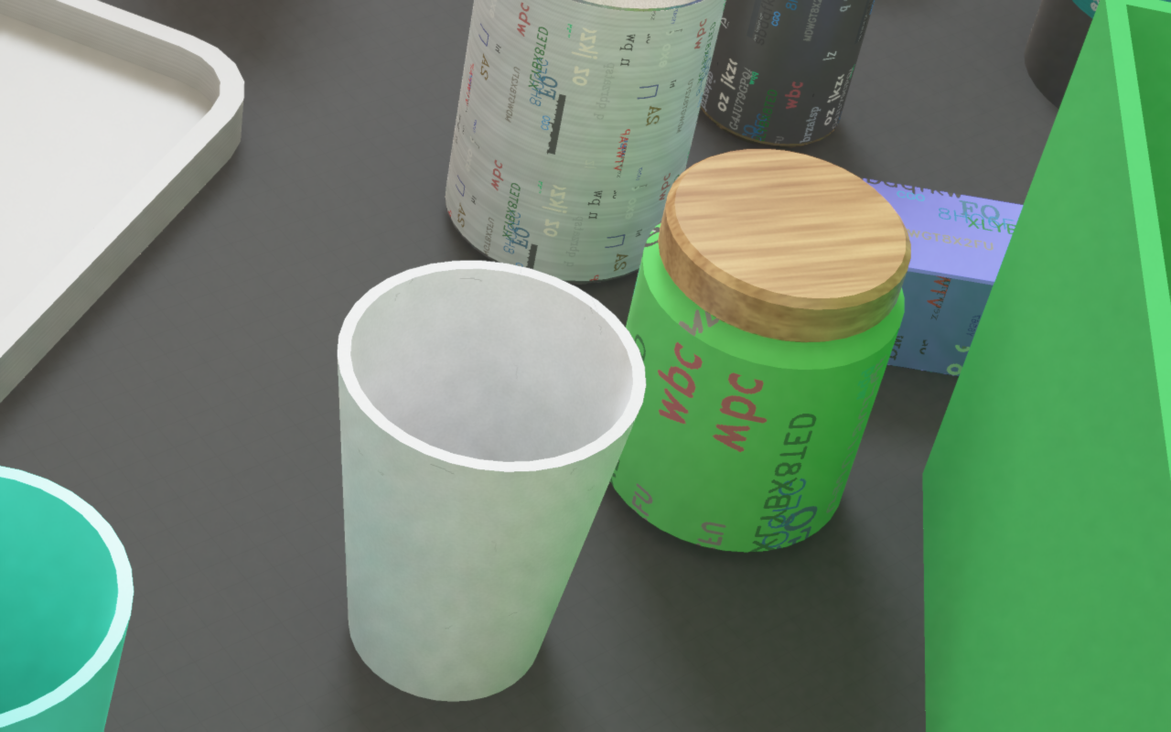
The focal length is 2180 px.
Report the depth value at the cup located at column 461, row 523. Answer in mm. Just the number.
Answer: 501
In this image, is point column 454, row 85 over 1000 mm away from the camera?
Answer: No
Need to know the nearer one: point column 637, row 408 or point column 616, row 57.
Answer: point column 637, row 408
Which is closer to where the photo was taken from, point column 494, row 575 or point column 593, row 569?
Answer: point column 494, row 575
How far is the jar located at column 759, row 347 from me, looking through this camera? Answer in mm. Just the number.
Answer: 558
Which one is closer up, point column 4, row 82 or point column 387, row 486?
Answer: point column 387, row 486
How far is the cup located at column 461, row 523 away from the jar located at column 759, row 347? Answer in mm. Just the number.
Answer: 101
